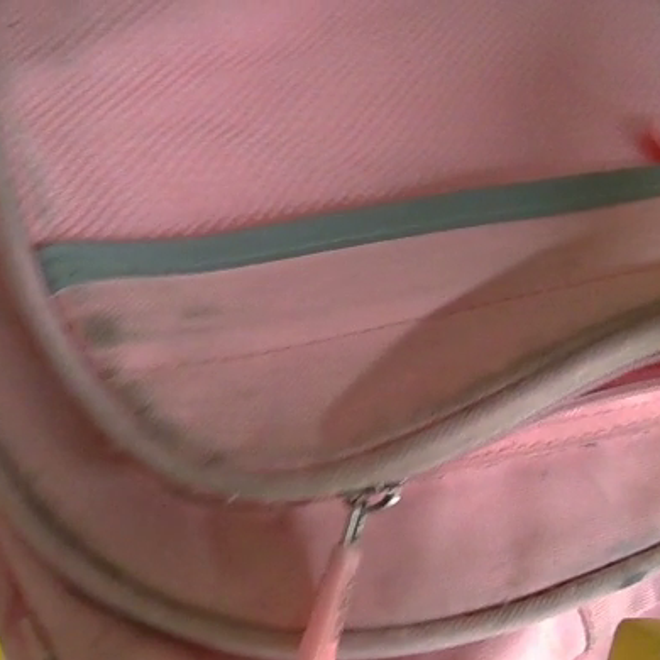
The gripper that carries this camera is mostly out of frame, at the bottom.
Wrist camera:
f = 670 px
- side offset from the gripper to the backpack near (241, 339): Left 12 mm
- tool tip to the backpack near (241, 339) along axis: 55 mm
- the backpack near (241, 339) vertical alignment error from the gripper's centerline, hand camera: Up 26 mm
